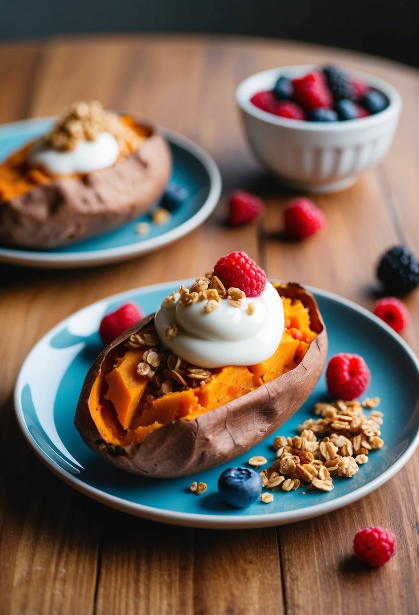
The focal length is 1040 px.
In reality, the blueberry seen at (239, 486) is 0.8 inches wide.
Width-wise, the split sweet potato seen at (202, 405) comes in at 3.0 inches.
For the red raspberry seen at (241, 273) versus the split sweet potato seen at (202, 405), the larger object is the split sweet potato.
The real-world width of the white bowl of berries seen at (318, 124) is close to 4.3 inches.
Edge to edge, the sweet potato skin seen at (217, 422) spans 3.0 inches.
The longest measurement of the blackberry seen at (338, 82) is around 1.1 inches.
